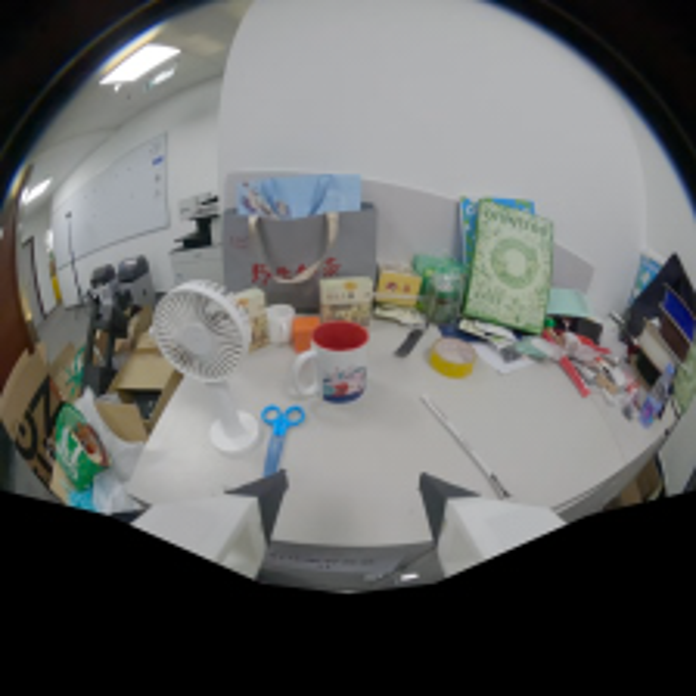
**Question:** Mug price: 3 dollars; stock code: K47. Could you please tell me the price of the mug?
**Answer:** The mug costs 3 dollars.

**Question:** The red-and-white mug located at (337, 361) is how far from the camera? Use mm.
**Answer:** approximately 351mm

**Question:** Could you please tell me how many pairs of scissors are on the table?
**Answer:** One pair

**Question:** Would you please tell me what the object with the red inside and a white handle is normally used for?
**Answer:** Holding drinks

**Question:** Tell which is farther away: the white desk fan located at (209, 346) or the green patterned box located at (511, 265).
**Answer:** the green patterned box

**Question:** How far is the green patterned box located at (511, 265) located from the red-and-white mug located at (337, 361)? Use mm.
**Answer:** approximately 461mm

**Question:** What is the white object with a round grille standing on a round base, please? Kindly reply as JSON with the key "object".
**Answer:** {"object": "fan"}

